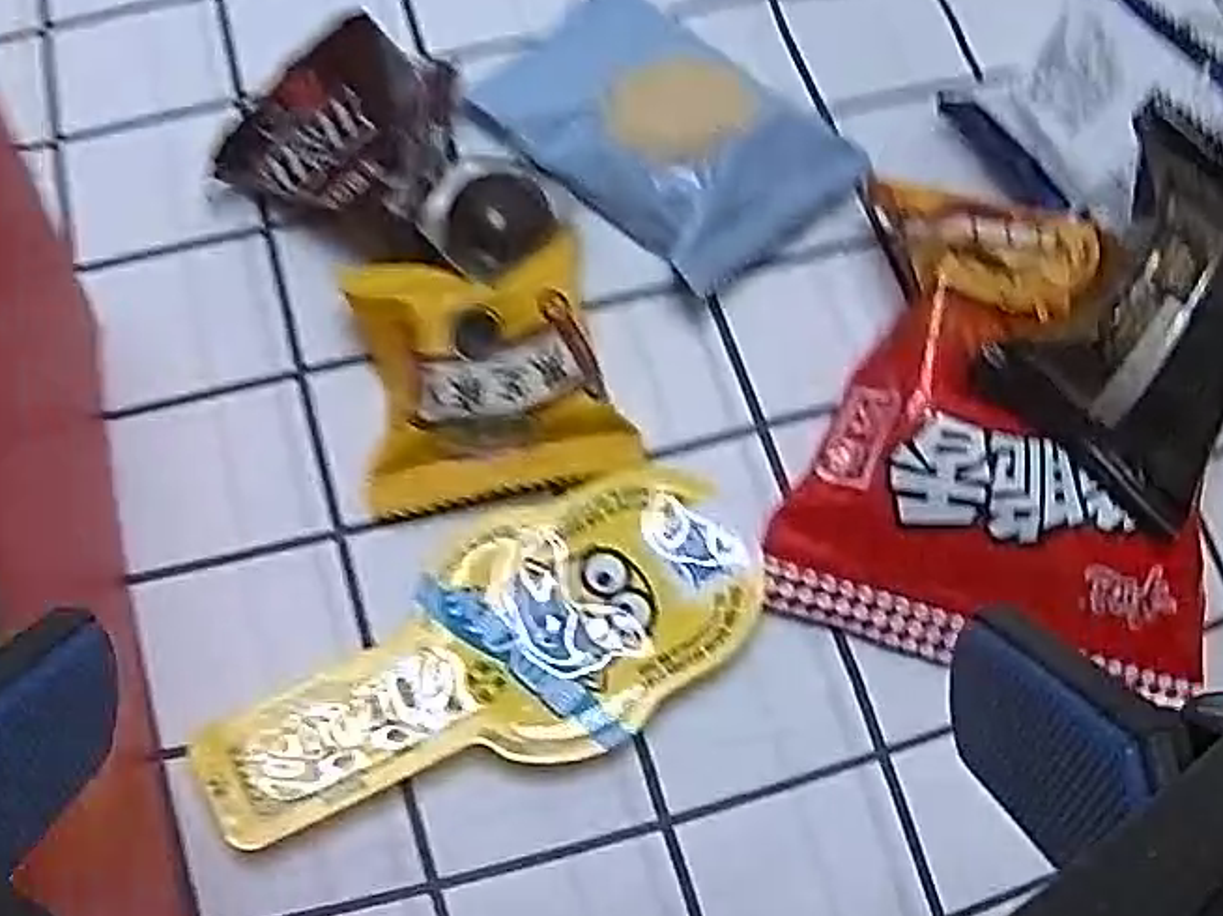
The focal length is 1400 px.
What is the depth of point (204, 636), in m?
0.28
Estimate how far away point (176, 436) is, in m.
0.29
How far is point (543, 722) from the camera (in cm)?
26.1
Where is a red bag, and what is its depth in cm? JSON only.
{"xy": [982, 520], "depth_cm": 27.0}
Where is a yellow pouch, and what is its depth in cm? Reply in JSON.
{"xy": [485, 399], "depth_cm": 28.3}
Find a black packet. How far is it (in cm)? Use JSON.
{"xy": [1158, 298], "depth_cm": 25.7}
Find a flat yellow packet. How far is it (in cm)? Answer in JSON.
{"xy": [485, 683], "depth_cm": 26.4}
